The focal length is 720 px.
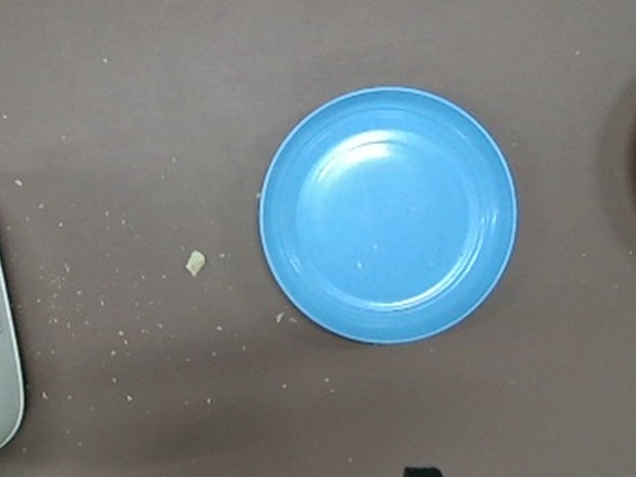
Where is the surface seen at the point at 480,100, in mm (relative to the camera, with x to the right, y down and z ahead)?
(129, -112, 587)

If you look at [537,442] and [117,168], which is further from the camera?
[537,442]

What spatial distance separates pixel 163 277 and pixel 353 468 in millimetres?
221

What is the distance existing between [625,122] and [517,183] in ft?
0.33

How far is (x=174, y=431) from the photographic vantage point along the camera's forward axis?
582mm

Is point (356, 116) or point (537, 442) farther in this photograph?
point (537, 442)

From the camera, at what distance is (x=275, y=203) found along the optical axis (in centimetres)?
55.8

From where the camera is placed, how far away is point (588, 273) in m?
0.60

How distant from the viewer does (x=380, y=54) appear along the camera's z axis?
577mm

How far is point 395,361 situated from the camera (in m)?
0.59

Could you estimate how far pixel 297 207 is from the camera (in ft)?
1.86

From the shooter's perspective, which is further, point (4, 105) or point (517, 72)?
point (517, 72)

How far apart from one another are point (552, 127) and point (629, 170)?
0.235 feet

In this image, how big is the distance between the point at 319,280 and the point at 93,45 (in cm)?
26.3

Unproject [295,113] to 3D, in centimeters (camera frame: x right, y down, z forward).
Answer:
(-1.9, -10.1, 57.4)

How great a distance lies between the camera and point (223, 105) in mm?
569

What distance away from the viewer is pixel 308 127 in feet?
1.82

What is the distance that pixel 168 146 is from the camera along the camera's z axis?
567 mm

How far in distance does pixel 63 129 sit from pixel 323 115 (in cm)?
20.9

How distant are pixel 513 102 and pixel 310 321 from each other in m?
0.24

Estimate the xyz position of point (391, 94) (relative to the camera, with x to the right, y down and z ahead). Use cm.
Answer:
(5.6, -11.2, 56.0)
